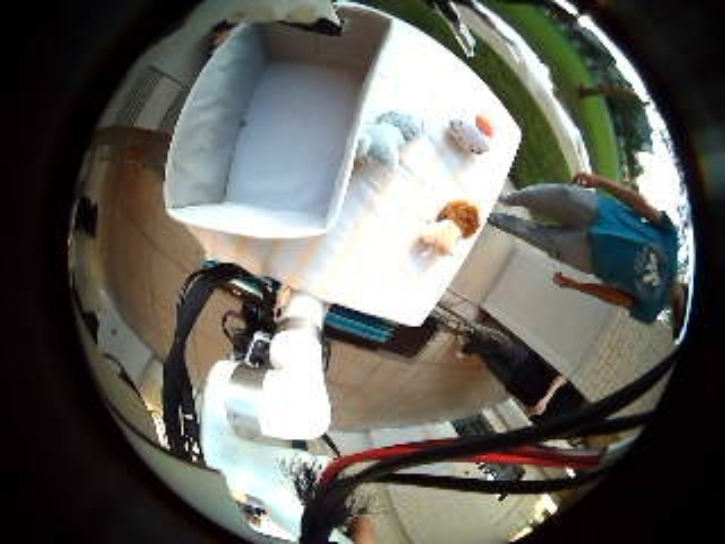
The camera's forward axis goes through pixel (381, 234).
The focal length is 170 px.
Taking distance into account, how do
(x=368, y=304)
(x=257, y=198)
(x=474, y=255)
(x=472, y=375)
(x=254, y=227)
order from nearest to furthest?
(x=254, y=227) → (x=257, y=198) → (x=368, y=304) → (x=474, y=255) → (x=472, y=375)

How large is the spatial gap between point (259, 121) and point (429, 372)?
2493 millimetres

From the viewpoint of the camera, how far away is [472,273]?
4.789 feet

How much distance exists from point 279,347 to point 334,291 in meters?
0.17

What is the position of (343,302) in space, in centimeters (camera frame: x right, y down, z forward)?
(-8.1, 12.2, 38.0)

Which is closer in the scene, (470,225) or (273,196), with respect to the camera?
(273,196)

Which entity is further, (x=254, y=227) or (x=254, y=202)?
(x=254, y=202)

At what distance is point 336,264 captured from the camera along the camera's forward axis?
0.35 metres

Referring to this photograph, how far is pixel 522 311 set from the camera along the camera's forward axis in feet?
3.98

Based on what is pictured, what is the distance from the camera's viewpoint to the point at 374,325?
518 millimetres

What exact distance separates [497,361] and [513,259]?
1048mm

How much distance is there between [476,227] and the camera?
13.36 inches

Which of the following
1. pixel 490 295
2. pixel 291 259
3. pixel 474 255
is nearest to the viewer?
pixel 291 259

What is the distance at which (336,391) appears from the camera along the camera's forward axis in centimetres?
150.1

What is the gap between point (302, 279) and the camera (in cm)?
34.1

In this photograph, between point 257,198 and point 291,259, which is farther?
point 291,259

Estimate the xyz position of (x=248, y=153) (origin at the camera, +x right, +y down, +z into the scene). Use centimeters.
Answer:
(-23.7, -17.7, 23.4)

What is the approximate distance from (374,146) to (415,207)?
16.9 cm

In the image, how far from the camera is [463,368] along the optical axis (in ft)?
6.51

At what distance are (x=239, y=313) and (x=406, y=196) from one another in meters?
0.61

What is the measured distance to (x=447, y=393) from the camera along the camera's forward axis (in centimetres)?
215.1

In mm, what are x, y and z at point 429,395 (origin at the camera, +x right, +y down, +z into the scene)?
(772, 2196, 2000)

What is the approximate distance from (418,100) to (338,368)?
1896mm
